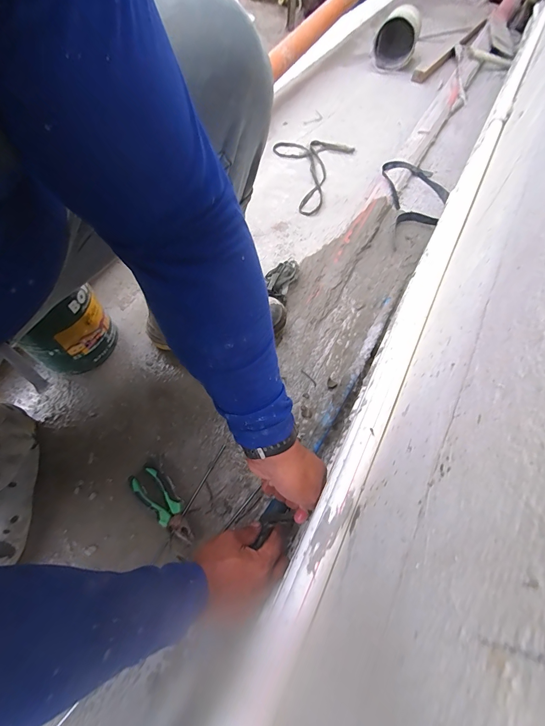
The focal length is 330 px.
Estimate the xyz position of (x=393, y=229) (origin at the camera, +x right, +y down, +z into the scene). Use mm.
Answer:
(329, -363, 892)

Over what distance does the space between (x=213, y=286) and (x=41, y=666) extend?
0.29m

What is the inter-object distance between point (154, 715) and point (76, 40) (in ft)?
2.11

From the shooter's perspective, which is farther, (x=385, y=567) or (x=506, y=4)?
(x=506, y=4)

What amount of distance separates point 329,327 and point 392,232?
1.207ft

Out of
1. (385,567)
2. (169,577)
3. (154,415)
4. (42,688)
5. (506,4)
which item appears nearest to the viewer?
(385,567)

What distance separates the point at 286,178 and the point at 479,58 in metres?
1.08

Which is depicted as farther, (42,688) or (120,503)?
(120,503)

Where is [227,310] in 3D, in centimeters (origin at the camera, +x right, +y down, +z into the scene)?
(-3.9, -4.5, 28.5)

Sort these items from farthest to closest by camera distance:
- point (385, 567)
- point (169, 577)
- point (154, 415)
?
point (154, 415), point (169, 577), point (385, 567)

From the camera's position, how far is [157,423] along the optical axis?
24.79 inches

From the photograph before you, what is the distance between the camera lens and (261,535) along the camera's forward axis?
466 millimetres

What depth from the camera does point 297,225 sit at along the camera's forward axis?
89.9cm

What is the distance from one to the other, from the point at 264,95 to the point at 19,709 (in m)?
0.55

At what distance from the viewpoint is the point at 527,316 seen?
5.66 inches

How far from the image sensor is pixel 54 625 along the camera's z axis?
23.8 centimetres

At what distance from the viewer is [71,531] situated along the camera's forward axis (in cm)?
52.5

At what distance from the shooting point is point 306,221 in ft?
2.99

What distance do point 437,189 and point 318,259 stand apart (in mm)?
476

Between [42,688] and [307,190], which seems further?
[307,190]

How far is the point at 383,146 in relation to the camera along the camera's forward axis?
1.08 meters

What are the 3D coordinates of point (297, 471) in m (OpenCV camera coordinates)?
(0.028, 0.124, 0.375)

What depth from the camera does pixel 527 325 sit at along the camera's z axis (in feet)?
0.46
